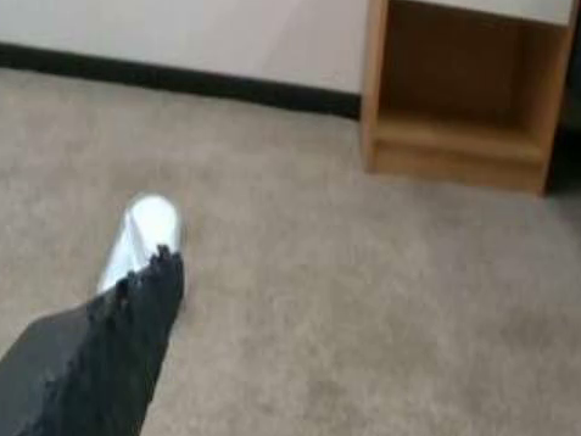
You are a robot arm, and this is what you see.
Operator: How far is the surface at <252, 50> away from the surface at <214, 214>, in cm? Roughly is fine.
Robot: 57 centimeters
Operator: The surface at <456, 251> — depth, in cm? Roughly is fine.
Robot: 102 centimeters
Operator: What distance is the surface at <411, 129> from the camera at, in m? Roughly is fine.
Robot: 1.27 meters
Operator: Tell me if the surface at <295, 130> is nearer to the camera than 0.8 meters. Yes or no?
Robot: no
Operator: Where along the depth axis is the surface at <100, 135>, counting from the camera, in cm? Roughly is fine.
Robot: 130 centimeters
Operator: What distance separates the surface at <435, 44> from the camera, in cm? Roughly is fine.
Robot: 146 centimeters
